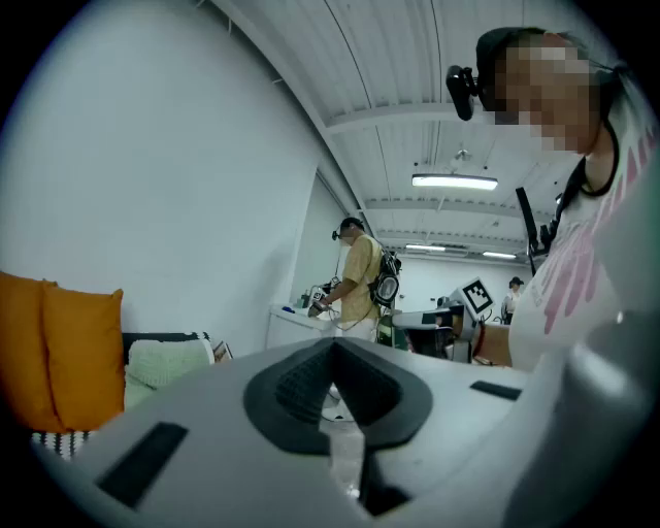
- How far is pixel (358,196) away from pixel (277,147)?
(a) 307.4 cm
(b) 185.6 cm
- (b) 185.6 cm
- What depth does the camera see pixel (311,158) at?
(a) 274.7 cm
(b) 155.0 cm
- (b) 155.0 cm
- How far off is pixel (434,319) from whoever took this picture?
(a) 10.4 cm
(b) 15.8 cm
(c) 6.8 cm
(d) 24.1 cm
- (d) 24.1 cm
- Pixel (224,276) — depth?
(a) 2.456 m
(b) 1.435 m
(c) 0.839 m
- (c) 0.839 m
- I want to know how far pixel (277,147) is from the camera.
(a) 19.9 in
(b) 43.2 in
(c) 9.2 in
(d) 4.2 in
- (b) 43.2 in
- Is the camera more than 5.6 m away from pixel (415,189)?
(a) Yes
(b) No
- (b) No
